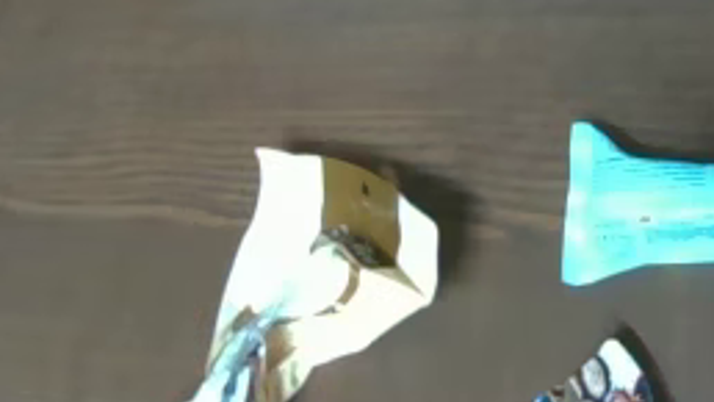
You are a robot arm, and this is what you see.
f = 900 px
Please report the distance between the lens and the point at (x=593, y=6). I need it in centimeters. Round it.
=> 53 cm from the camera.
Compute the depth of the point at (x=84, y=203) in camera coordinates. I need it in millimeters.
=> I'd estimate 644 mm.
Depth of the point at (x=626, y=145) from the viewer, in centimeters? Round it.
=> Estimated at 49 cm.
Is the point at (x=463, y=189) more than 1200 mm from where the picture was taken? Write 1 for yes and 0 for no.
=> 0
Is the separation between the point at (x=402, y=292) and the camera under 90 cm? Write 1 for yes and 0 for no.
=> 1
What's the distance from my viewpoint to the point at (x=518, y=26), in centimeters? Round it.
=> Roughly 55 cm.
